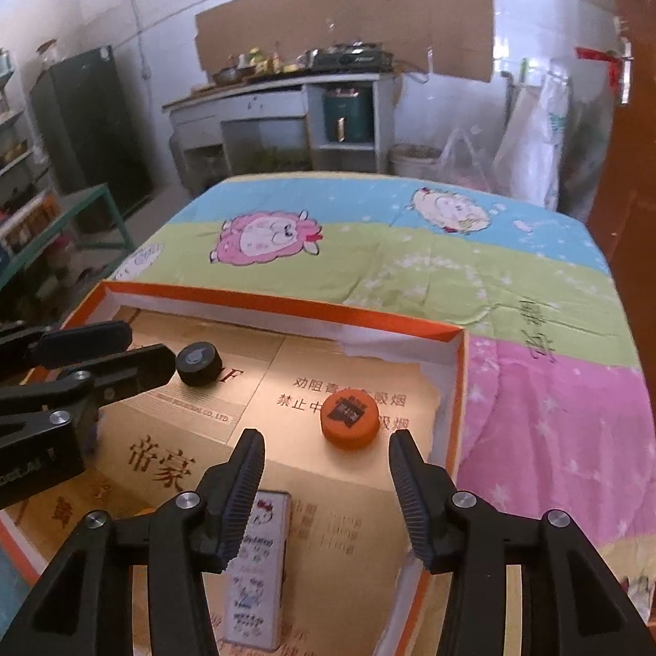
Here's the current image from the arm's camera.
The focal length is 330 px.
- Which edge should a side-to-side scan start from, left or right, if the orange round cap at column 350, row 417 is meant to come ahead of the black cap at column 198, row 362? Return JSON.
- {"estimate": "right"}
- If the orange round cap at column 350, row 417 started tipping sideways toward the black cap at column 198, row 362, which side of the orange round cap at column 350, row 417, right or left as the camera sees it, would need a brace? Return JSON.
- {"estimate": "left"}
